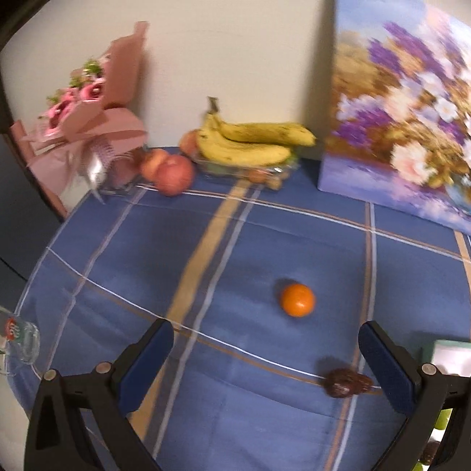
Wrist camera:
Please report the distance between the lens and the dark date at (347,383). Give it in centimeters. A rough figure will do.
Depth: 18 cm.
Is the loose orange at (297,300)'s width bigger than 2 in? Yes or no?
No.
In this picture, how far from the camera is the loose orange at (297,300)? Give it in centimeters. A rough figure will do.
Looks like 24 cm.
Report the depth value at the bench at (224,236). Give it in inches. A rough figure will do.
13 in or so.
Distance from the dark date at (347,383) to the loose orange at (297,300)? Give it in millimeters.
Approximately 107 mm.
